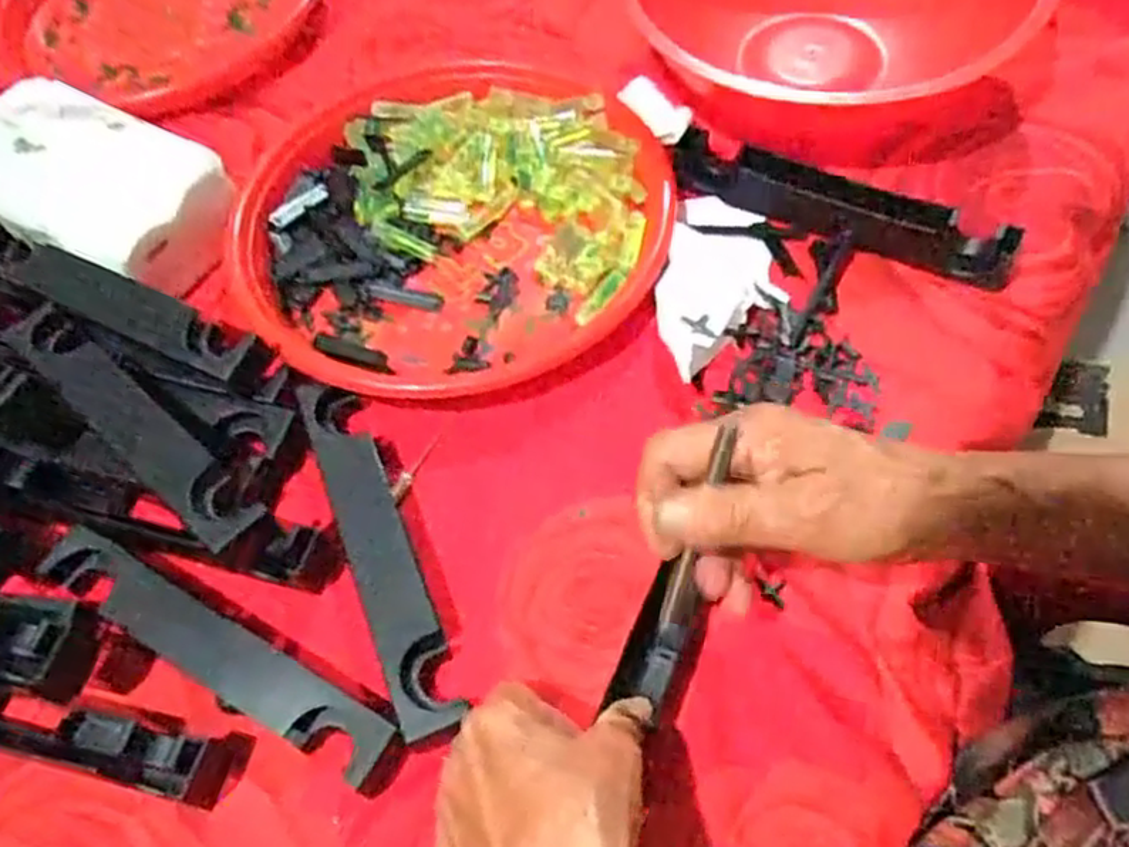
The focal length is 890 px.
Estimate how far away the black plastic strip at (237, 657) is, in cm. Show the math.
Opposite edges: (54, 547), (383, 761)
Actual size ≈ 17.6 cm
Size in the image = √((383 − 54)² + (761 − 547)²) = 392 px
Distance = focal length × actual size ÷ size in the image = 890 × 17.6 ÷ 392 = 40.0 cm
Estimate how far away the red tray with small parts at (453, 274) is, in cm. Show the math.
Opposite edges: (228, 229), (671, 229)
Actual size ≈ 26.2 cm
Size in the image = 671 − 228 = 443 px
Distance = focal length × actual size ÷ size in the image = 890 × 26.2 ÷ 443 = 52.6 cm
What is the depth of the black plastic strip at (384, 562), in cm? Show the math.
Opposite edges: (326, 386), (438, 733)
Actual size ≈ 17.3 cm
Size in the image = √((438 − 326)² + (733 − 386)²) = 365 px
Distance = focal length × actual size ÷ size in the image = 890 × 17.3 ÷ 365 = 42.2 cm
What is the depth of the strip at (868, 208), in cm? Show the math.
Opposite edges: (673, 156), (1014, 262)
Actual size ≈ 20.0 cm
Size in the image = √((1014 − 673)² + (262 − 156)²) = 357 px
Distance = focal length × actual size ÷ size in the image = 890 × 20.0 ÷ 357 = 49.9 cm
